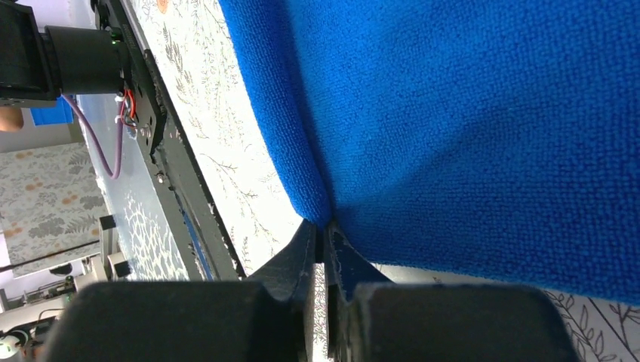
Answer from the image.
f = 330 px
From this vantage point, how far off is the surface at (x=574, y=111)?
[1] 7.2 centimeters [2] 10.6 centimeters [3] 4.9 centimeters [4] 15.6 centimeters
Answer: [1] 7.2 centimeters
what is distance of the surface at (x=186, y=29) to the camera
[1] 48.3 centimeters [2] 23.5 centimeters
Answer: [2] 23.5 centimeters
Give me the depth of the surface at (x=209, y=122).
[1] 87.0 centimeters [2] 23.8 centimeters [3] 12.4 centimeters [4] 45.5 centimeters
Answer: [2] 23.8 centimeters
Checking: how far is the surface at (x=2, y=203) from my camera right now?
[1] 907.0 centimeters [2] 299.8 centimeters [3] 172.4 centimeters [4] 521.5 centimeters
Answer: [3] 172.4 centimeters
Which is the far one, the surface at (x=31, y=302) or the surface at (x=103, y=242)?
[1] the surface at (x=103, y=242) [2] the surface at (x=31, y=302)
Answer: [2] the surface at (x=31, y=302)
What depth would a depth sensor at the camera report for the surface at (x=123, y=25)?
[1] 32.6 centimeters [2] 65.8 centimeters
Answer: [1] 32.6 centimeters
